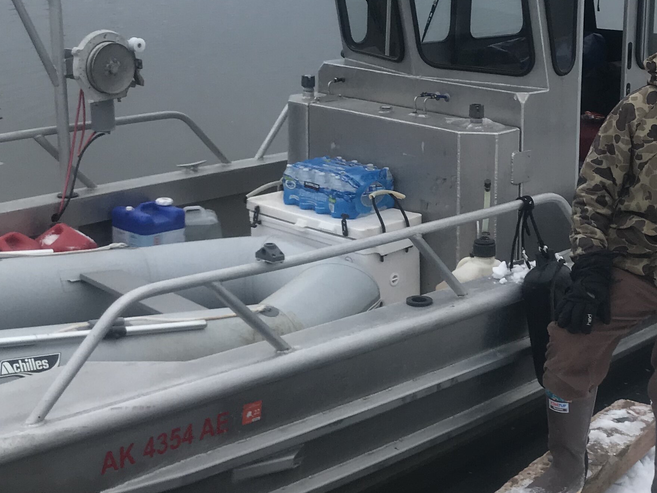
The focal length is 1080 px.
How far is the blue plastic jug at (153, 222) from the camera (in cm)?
550.0
